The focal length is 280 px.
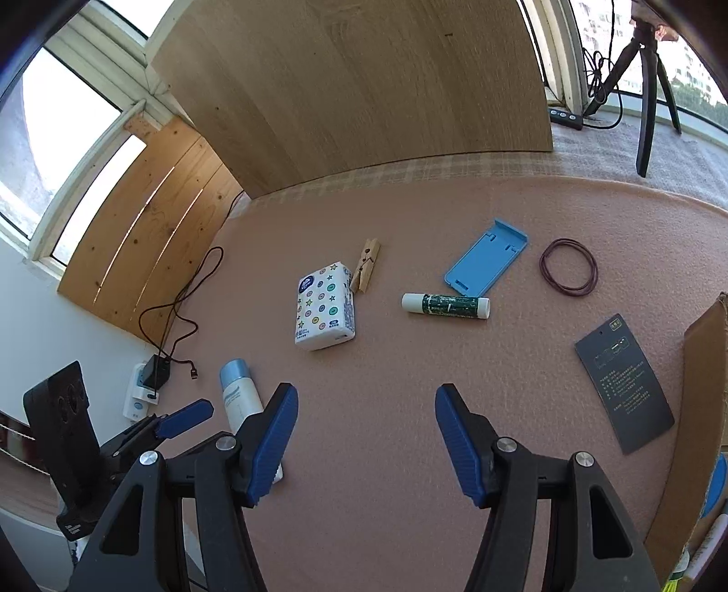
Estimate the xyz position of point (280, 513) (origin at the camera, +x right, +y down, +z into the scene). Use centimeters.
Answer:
(-8.2, 19.1, 21.5)

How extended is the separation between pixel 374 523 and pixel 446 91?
1.383 feet

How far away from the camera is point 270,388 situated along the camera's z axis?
11.17 inches

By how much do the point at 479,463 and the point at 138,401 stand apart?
0.615 metres

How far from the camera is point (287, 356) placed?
290mm

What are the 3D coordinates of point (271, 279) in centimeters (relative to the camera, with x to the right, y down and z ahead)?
(-12.7, -4.9, 36.3)

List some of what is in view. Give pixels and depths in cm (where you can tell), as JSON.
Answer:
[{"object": "wooden clothespin", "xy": [365, 265], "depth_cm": 27.1}, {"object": "charger", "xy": [149, 382], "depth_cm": 40.6}, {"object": "green glue stick", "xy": [446, 305], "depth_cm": 21.0}, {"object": "dark card", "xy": [624, 383]}, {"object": "blue phone stand", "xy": [487, 263], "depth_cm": 21.7}, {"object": "rubber band", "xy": [569, 267]}]

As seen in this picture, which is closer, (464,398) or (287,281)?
(464,398)

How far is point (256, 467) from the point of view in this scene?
68mm

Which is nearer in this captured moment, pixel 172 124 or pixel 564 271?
pixel 564 271

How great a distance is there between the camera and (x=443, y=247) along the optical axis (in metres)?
0.250

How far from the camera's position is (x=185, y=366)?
0.400m

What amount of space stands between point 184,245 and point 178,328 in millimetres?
179

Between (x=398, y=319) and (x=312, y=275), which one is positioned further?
(x=312, y=275)

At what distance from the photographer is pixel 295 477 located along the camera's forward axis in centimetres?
22.5

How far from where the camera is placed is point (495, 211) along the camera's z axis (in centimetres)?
23.6

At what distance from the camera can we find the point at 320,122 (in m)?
0.325

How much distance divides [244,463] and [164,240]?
0.584 m
